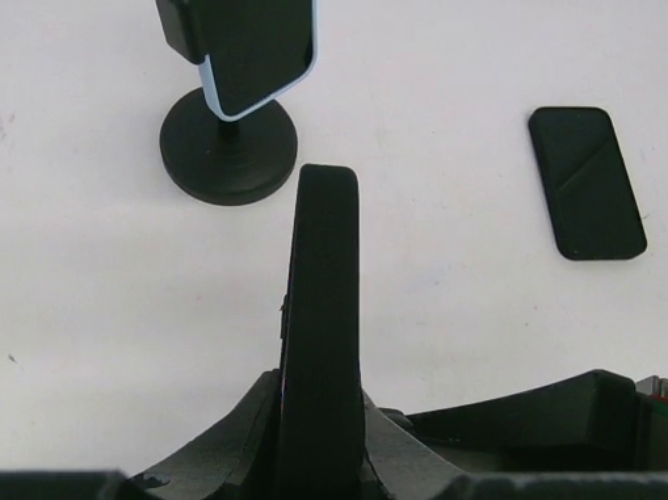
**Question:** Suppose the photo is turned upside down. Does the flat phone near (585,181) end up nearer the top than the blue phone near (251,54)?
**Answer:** Yes

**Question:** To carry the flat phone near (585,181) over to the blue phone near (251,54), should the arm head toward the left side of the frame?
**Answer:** Yes

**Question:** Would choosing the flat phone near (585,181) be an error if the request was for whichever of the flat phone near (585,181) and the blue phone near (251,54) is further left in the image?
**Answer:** Yes

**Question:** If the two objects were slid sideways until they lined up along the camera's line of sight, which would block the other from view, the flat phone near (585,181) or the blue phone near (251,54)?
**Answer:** The blue phone

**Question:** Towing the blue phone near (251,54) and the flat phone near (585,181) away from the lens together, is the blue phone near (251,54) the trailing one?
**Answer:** Yes

